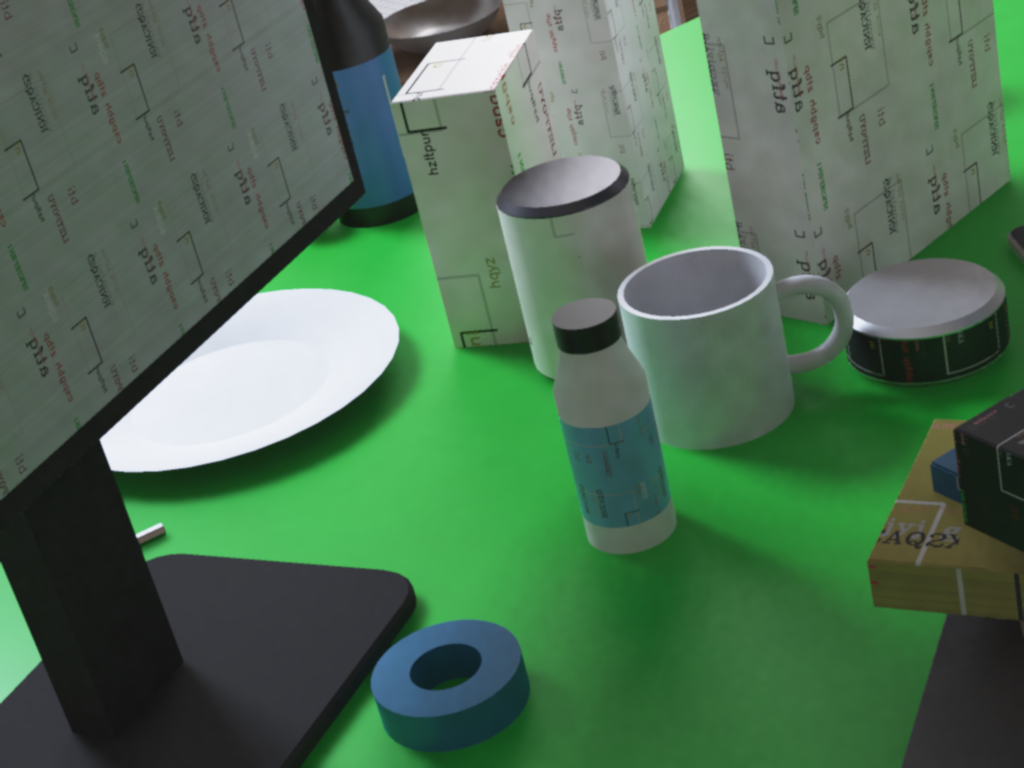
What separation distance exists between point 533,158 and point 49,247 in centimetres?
38.2

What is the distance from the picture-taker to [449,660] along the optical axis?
2.652ft

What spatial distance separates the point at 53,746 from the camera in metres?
0.818

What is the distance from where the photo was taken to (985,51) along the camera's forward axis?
108.5cm

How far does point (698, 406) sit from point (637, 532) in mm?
91

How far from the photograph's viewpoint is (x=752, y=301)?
90.5 cm

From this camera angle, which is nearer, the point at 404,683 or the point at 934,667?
the point at 934,667

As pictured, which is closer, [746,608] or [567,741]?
[567,741]

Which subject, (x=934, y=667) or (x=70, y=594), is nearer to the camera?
(x=934, y=667)

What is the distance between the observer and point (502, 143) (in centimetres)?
102.2

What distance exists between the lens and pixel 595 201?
97.1 cm

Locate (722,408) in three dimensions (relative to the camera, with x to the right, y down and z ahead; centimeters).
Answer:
(10.6, 1.2, 92.3)

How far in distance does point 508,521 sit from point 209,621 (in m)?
0.155

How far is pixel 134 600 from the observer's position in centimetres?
82.1

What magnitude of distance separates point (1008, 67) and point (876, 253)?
1.072 feet

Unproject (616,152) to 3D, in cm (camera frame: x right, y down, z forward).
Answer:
(6.6, -14.7, 116.9)

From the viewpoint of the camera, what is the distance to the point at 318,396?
1.068 m
